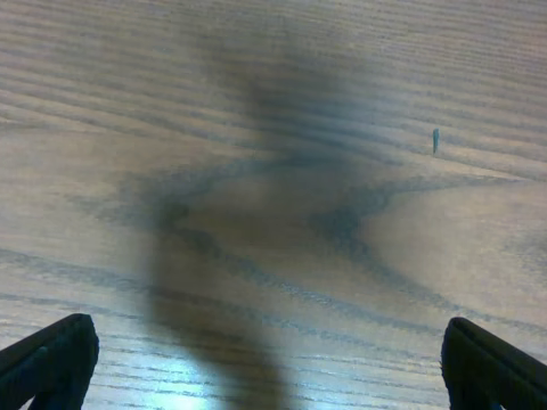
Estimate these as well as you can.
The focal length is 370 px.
From the camera's viewpoint, the farther of the point at <157, 313> and the point at <262, 27> is the point at <262, 27>.
The distance from the camera to the point at <71, 239> comes out to 17.8 cm.
The image puts the point at <99, 169> at a depth of 18.5 cm.
The point at <260, 51> sits 20.0 cm from the camera.
The actual distance between the point at <157, 313> and the point at <99, 169> is close to 7.8 cm.
